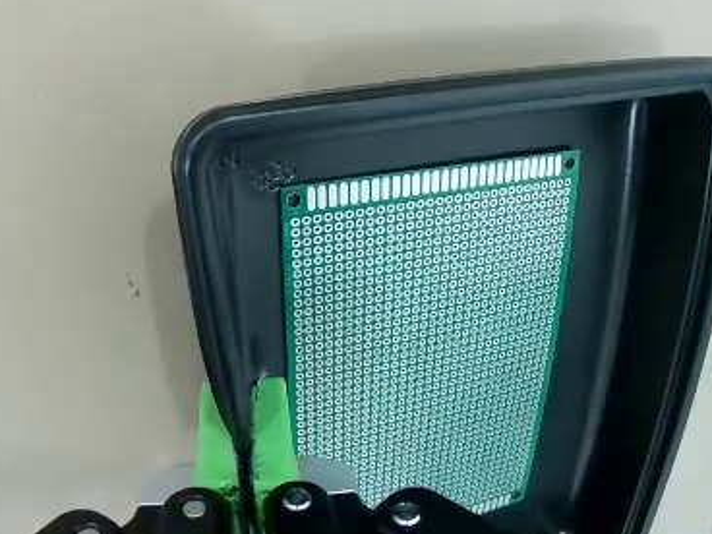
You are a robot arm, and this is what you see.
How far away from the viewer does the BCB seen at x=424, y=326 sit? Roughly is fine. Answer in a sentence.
The camera depth at the BCB seen at x=424, y=326 is 17 cm.
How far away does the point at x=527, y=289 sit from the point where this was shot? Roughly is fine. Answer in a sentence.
From the lens, the point at x=527, y=289 is about 18 cm away.
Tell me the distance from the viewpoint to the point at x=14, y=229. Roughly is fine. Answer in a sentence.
The camera is separated from the point at x=14, y=229 by 13 cm.
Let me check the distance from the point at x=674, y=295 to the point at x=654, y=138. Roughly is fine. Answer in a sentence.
The distance of the point at x=674, y=295 from the point at x=654, y=138 is about 4 cm.
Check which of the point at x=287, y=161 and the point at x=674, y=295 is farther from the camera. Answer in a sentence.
Checking the point at x=287, y=161 against the point at x=674, y=295, the farther from the camera turns out to be the point at x=674, y=295.
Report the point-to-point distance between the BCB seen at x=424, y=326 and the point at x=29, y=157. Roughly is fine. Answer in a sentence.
The estimated distance from the point at x=29, y=157 to the BCB seen at x=424, y=326 is 10 cm.
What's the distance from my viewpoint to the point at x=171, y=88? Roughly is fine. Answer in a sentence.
The depth of the point at x=171, y=88 is 13 cm.
